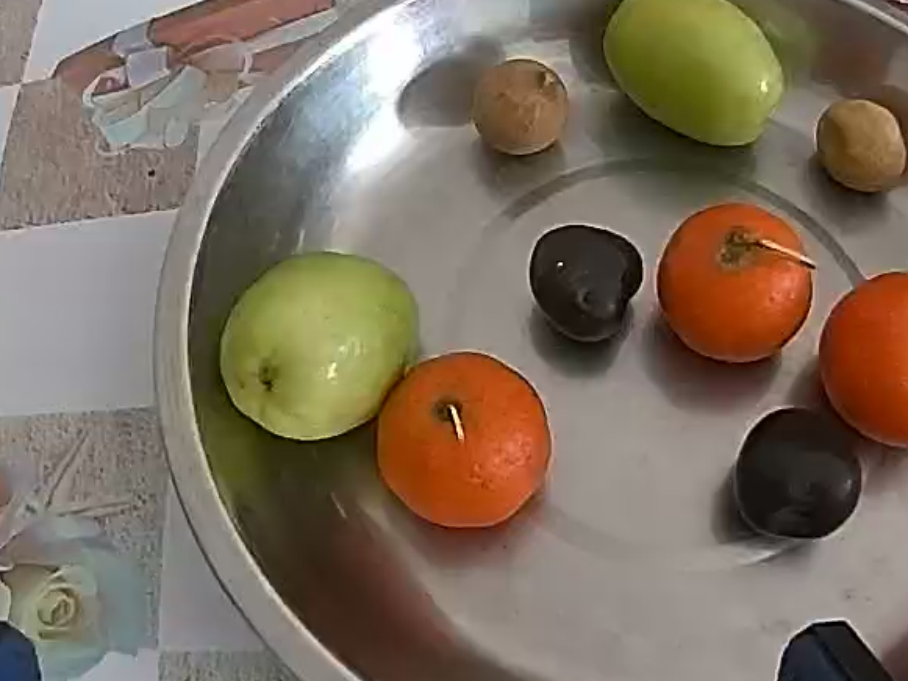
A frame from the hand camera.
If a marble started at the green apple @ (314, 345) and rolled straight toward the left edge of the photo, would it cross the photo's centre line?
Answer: no
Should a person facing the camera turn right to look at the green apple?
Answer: yes
